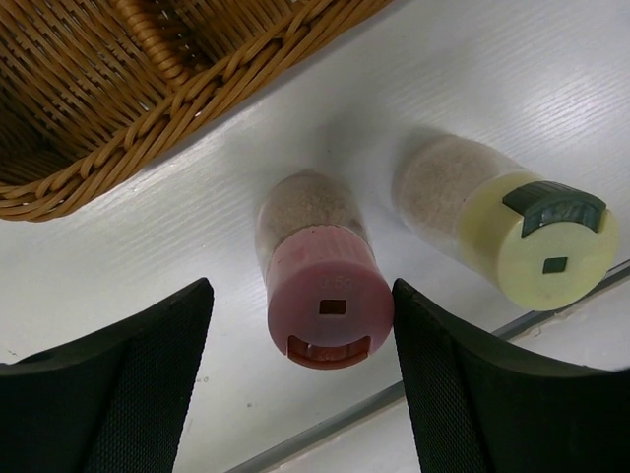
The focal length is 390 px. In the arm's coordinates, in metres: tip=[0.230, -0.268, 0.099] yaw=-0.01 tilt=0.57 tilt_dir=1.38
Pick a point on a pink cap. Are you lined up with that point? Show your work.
Pink cap: pixel (330, 310)
Where the gripper would land: (299, 283)
Gap right in the picture ≈ 0.010 m
Gap up in the picture ≈ -0.004 m
Picture right, in the arm's axes = (cos(yaw), sin(yaw)) = (cos(-0.01), sin(-0.01)) = (1.000, -0.010)
Picture up, in the arm's axes = (-sin(yaw), cos(yaw)) = (0.010, 1.000)
Move = gap right × picture right + gap up × picture up = 0.010 × (1.000, -0.010) + (-0.004) × (0.010, 1.000) = (0.010, -0.004) m
New position = tip + move = (0.230, -0.268) + (0.010, -0.004) = (0.240, -0.272) m
Length of the move = √(0.010² + (-0.004)²) = 0.011 m
Lined up (within 0.02 m)? 0.011 < 0.02, so yes
